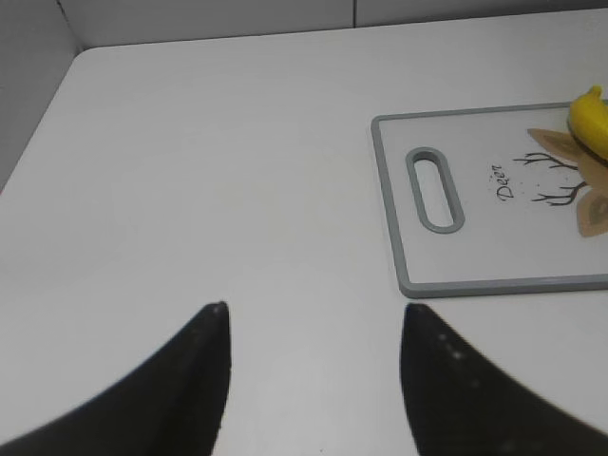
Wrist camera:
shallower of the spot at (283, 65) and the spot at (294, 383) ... the spot at (294, 383)
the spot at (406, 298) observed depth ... 14.5 inches
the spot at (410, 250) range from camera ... 15.4 inches
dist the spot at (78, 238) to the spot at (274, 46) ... 13.9 inches
